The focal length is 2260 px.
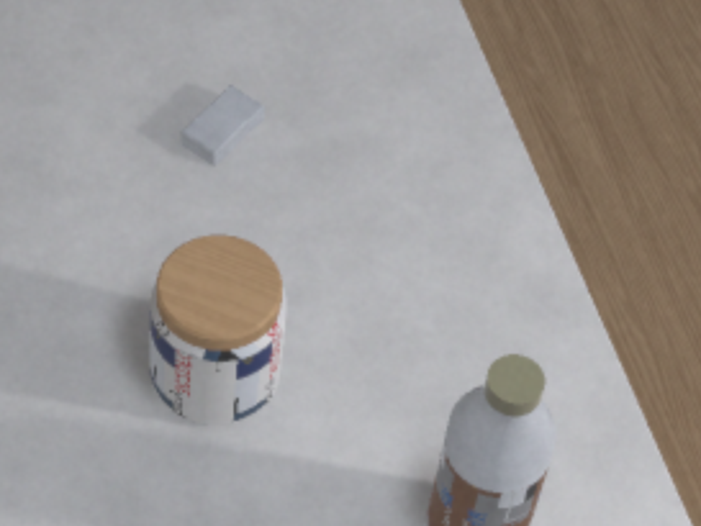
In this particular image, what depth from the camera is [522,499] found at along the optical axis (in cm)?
122.9

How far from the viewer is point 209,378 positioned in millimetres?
1295

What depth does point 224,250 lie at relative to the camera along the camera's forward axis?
1.30 m

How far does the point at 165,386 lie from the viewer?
132.7 centimetres

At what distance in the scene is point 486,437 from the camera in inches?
46.96

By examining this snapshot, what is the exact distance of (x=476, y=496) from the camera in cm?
122.5

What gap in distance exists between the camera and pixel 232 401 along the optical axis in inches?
51.94

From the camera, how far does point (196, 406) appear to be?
132.4 centimetres

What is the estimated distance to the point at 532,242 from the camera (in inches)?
56.63
